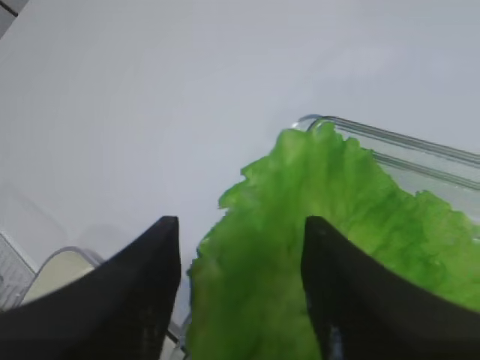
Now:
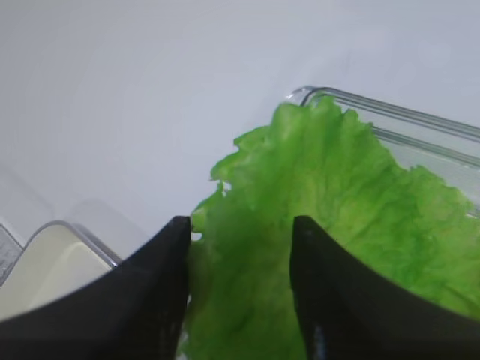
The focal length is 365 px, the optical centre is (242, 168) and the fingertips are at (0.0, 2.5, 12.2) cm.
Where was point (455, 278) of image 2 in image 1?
[465, 303]
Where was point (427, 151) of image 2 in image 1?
[431, 176]
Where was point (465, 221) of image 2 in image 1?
[472, 245]
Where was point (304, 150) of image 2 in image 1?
[309, 173]
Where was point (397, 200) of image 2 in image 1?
[403, 225]
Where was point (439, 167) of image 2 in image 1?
[444, 192]
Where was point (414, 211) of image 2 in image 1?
[420, 235]
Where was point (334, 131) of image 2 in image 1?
[337, 157]
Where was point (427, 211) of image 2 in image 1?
[434, 235]
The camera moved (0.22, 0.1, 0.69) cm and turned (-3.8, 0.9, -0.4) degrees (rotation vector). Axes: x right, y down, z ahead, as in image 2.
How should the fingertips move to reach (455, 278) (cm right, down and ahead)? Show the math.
Same point in image 1: (465, 303)
Lens distortion: small
With the camera's turn undone = (465, 303) rotated by (3.8, -0.9, 0.4) degrees = (452, 276)
Disparity in x = 452 - 455 = -3 px, too small to triangulate
Estimated depth ≈ 14.7 cm
Right of the camera = (x - centre x) · depth / focal length = (455 - 242) · 14.7 / 365 = 8.6 cm
Down from the camera = (y - centre y) · depth / focal length = (278 - 168) · 14.7 / 365 = 4.4 cm
Offset = (right, down, depth) - fingertips = (8.6, 4.4, 14.7) - (0.0, 2.5, 12.2) = (8.6, 1.9, 2.5) cm
Would closing now pinch that exact spot? no
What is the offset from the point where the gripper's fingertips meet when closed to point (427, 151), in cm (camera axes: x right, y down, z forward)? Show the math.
Same point in image 1: (431, 176)
Lens distortion: small
With the camera's turn undone = (431, 176) rotated by (3.8, -0.9, 0.4) degrees = (424, 153)
Disparity in x = 424 - 427 = -3 px, too small to triangulate
Estimated depth ≈ 18.6 cm
Right of the camera = (x - centre x) · depth / focal length = (427 - 242) · 18.6 / 365 = 9.4 cm
Down from the camera = (y - centre y) · depth / focal length = (151 - 168) · 18.6 / 365 = -0.9 cm
Offset = (right, down, depth) - fingertips = (9.4, -0.9, 18.6) - (0.0, 2.5, 12.2) = (9.4, -3.4, 6.4) cm
Would closing now pinch that exact spot? no
